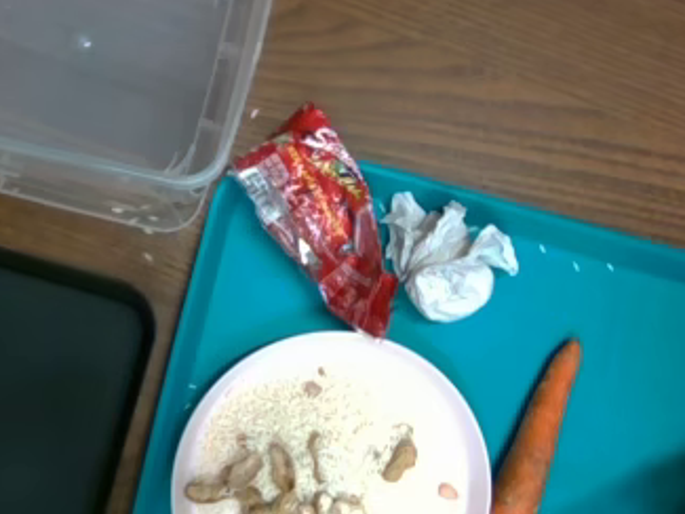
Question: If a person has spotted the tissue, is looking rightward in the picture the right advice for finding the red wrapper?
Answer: No

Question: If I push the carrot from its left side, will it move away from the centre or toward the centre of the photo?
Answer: Away from the centre

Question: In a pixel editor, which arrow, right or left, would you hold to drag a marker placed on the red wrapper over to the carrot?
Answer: Right

